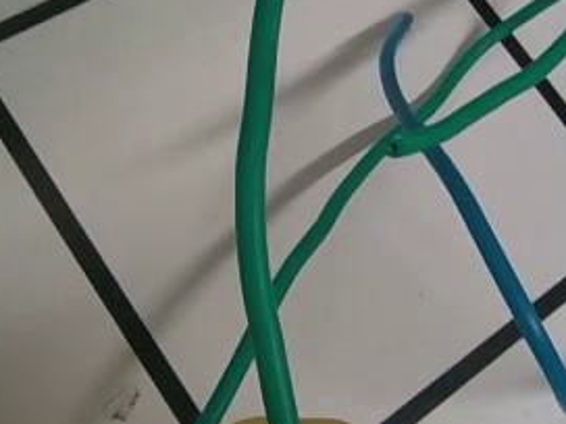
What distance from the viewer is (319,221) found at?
155 millimetres

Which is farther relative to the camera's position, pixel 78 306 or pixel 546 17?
pixel 546 17

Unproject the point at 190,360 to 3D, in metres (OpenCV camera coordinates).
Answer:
(-0.016, 0.025, 0.143)

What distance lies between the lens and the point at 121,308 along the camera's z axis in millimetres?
143

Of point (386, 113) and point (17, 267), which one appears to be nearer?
point (17, 267)

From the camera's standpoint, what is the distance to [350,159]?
16.0cm

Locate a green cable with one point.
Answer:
(256, 136)

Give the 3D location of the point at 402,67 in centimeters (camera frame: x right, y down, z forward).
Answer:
(2.5, -3.0, 16.9)

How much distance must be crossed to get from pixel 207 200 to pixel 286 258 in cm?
1.8

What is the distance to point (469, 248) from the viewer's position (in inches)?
6.32

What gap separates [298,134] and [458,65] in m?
0.039

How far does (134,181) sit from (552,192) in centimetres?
8.4

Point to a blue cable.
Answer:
(494, 260)

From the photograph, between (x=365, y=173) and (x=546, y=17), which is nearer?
(x=365, y=173)

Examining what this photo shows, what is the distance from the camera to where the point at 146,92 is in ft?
0.508

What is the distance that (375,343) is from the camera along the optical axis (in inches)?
5.95

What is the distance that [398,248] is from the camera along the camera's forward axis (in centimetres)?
15.7

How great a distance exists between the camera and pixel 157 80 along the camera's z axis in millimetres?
156

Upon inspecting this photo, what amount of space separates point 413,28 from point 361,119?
0.025 meters
